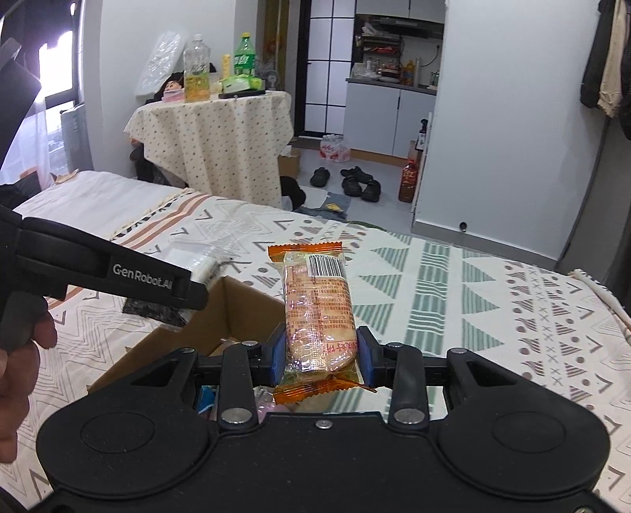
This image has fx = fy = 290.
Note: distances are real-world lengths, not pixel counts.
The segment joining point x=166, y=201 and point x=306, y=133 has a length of 294.0 centimeters.
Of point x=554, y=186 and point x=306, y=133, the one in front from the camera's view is point x=554, y=186.
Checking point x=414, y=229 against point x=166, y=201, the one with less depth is point x=166, y=201.
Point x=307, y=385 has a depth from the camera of 12.0 centimeters.
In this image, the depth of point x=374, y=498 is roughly 3.5 centimeters.
